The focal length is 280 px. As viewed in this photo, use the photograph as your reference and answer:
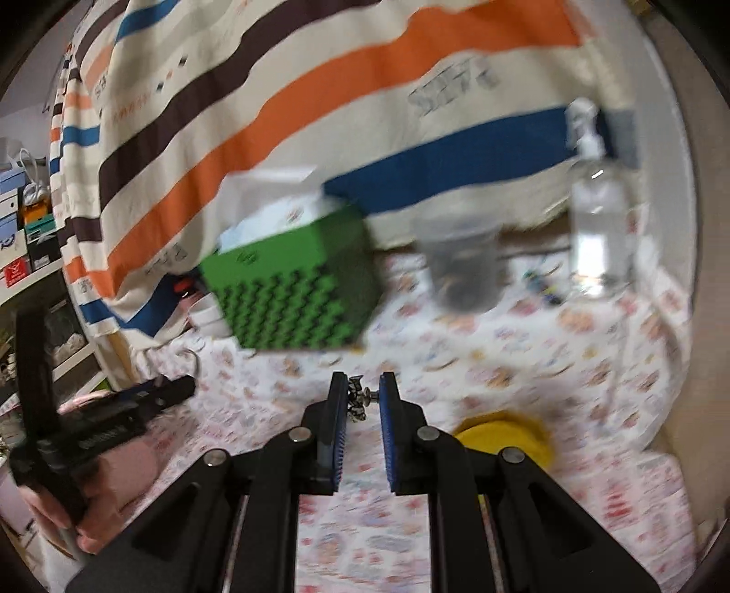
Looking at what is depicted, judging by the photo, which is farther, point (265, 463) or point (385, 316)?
point (385, 316)

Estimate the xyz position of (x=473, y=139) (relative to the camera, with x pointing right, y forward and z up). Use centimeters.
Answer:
(11.1, 22.8, 16.9)

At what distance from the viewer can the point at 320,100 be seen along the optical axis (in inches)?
10.20

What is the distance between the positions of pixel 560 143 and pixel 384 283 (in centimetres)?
29.6

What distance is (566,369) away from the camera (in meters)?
0.23

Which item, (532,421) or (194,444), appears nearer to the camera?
(532,421)

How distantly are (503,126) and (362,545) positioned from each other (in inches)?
16.59

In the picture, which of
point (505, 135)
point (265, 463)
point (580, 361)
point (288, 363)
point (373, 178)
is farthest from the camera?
point (288, 363)

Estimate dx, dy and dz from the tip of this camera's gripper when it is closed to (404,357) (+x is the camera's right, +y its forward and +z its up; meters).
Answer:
(0.045, 0.172, -0.018)

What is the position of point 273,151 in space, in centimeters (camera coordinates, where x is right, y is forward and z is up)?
(-12.2, 32.3, 21.3)

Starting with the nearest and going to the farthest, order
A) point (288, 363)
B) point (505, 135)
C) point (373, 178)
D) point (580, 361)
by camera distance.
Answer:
point (505, 135) < point (580, 361) < point (373, 178) < point (288, 363)

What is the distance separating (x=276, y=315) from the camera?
29.8 centimetres

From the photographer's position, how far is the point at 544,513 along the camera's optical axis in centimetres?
4.6

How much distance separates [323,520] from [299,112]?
1.540ft

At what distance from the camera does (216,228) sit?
391 mm

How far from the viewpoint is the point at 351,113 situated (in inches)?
10.23

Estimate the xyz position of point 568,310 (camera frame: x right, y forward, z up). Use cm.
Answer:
(20.3, 22.2, -0.3)

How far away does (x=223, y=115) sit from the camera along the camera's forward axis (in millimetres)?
301

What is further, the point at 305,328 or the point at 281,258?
the point at 305,328

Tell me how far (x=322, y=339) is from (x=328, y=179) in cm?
19.8

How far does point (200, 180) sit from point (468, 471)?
0.46 meters

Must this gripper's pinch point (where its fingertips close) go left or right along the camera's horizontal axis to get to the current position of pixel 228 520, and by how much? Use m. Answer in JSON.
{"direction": "left", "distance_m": 0.035}

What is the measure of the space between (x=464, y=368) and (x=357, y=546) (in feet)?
0.71

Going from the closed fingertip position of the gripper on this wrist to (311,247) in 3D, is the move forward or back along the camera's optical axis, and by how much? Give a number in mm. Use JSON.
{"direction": "forward", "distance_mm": 116}

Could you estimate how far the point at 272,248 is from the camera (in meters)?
0.26

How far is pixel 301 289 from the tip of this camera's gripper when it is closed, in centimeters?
16.4

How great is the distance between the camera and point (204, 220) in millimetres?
380
